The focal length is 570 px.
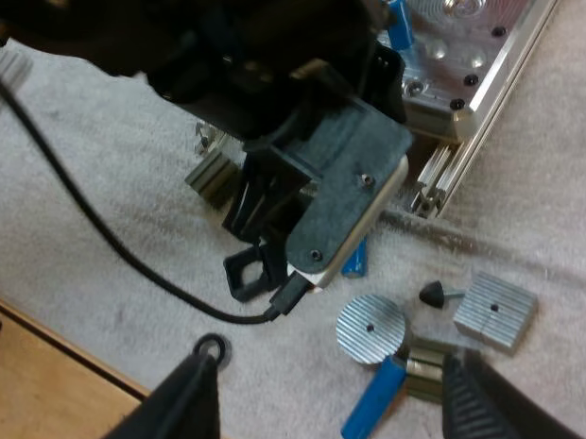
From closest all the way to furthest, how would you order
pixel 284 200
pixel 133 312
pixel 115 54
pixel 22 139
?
pixel 115 54
pixel 284 200
pixel 133 312
pixel 22 139

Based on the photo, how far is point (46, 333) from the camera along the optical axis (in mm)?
516

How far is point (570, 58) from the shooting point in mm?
461

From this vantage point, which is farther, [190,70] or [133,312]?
[133,312]

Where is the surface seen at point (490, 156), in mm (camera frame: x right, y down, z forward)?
(153, -49, 447)

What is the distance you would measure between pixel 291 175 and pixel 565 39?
12.53 inches

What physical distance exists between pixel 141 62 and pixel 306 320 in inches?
10.36

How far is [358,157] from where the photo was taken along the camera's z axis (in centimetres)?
25.8

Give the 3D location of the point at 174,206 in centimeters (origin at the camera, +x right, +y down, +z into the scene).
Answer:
(-10.9, -1.2, 52.9)

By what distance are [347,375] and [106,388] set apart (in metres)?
0.201

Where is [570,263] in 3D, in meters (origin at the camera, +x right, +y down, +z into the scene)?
(0.189, 0.030, 0.393)

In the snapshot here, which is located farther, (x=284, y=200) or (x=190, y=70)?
(x=284, y=200)

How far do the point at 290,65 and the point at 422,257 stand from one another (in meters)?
0.224

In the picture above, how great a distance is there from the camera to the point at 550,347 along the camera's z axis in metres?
0.375

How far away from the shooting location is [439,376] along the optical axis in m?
0.358

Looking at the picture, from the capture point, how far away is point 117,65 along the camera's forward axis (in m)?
0.223

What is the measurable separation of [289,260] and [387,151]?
66mm

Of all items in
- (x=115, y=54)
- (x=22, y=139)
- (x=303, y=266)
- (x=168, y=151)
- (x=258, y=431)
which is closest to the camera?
(x=115, y=54)

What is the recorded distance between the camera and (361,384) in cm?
40.4

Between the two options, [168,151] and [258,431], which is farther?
[168,151]

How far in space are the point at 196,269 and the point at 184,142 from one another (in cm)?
13.8

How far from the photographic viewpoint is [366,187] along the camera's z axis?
25.5 centimetres

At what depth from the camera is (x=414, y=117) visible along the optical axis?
0.437 meters
